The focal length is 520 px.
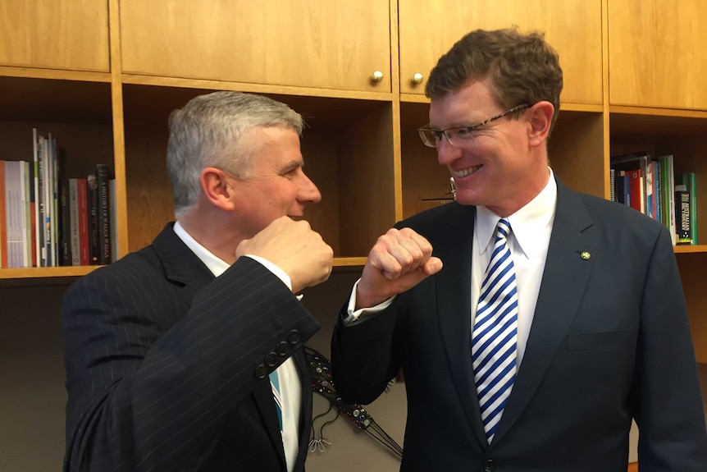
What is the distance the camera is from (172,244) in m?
1.02

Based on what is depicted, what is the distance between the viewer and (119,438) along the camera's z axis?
0.68 meters

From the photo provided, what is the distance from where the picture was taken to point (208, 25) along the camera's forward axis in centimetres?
140

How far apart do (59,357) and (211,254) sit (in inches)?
40.1

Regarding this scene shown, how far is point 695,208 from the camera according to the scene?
2068 millimetres

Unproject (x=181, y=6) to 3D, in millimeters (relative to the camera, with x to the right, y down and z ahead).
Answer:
(-451, -603, 1372)

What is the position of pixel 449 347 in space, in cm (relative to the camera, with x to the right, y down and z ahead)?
(19, 23, 106)

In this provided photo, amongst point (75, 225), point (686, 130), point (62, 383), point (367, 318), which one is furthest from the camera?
point (686, 130)

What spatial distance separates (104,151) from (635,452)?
2443 mm

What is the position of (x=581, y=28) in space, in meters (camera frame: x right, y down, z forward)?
(0.76, -0.69, 1.73)

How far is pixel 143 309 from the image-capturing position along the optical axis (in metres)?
0.84

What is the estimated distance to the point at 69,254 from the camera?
55.7 inches

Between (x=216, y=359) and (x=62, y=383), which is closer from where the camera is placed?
(x=216, y=359)

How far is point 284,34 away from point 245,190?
62 centimetres

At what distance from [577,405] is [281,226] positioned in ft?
2.17

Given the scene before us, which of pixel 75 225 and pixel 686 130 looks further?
pixel 686 130

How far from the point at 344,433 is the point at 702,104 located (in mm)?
1769

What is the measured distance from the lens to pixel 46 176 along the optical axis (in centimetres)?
140

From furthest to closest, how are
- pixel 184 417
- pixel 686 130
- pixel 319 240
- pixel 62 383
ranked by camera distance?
pixel 686 130
pixel 62 383
pixel 319 240
pixel 184 417

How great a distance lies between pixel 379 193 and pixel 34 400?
51.0 inches

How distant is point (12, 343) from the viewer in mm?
1670

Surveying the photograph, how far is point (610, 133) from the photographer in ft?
7.06
